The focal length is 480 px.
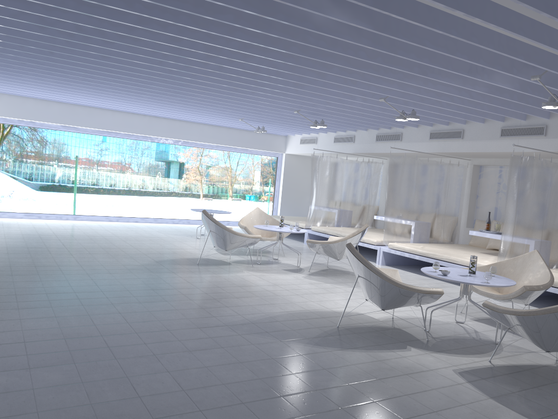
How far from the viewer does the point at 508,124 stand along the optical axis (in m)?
7.33

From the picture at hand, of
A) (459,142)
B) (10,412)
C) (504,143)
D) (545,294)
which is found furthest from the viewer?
(459,142)

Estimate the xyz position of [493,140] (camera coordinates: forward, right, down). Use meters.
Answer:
(7.53, 3.34, -1.07)

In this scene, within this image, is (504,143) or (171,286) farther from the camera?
(504,143)

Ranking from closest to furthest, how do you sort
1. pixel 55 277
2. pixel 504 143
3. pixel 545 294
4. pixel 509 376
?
1. pixel 509 376
2. pixel 55 277
3. pixel 545 294
4. pixel 504 143

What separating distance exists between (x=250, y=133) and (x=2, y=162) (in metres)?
5.79

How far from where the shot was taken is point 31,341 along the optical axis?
10.8ft

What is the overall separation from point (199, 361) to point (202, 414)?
0.71 meters

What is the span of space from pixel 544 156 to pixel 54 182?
10.4 metres

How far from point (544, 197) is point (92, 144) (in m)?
9.99

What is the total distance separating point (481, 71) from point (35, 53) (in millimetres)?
4974

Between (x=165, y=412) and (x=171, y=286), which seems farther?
(x=171, y=286)

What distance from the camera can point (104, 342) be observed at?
3386 mm

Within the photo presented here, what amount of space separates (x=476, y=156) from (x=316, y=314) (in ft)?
17.9

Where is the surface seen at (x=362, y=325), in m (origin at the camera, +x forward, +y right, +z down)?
(4.41, 0.76, 1.06)

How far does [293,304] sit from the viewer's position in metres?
4.94

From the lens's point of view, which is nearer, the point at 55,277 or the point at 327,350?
the point at 327,350

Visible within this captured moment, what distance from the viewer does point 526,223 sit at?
6394 mm

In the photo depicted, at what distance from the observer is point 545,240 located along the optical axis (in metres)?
6.75

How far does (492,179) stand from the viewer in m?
8.85

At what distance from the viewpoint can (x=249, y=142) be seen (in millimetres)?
12250

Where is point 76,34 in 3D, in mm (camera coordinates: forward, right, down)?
(4874, -2047, -1767)

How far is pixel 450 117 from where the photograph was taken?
7.79 m
